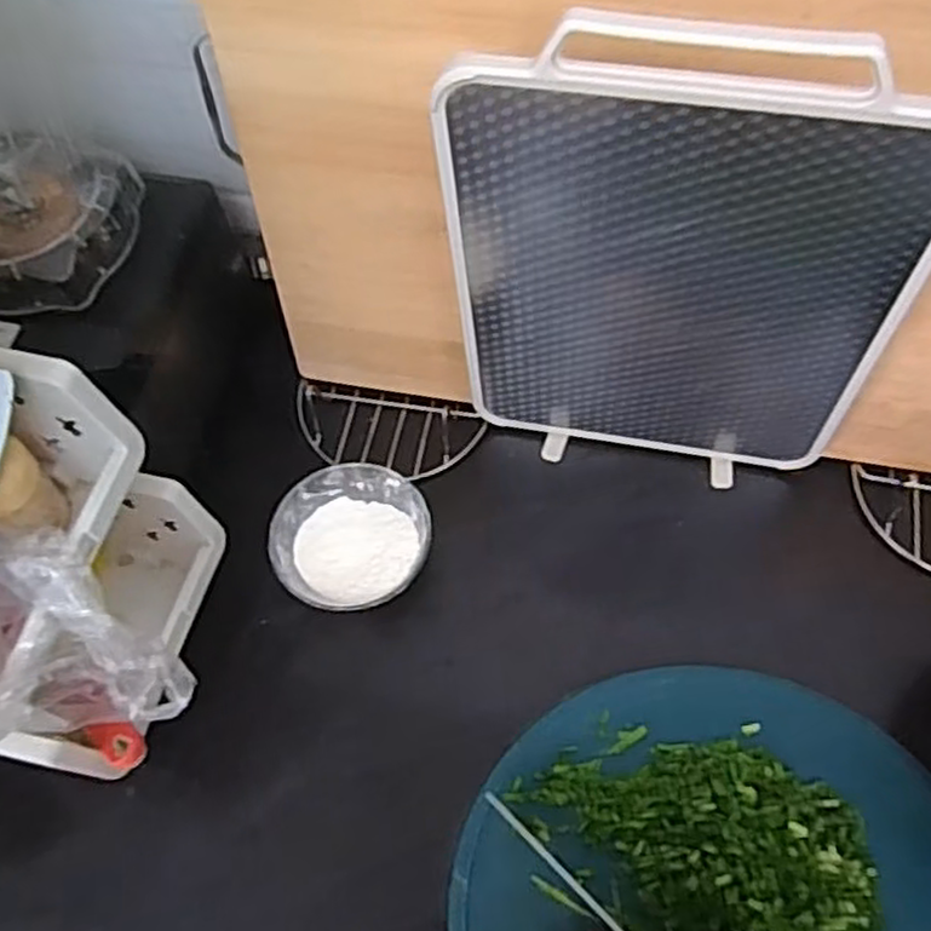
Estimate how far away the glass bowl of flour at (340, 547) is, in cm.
67.9
